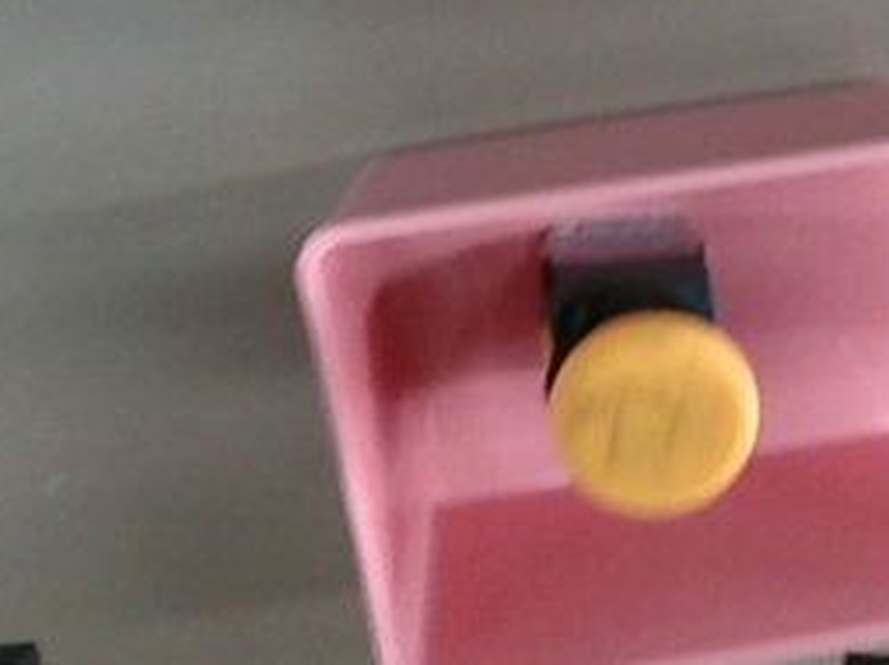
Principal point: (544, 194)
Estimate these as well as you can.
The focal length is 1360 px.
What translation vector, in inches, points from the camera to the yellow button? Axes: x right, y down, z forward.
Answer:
(0.8, 1.5, 9.8)
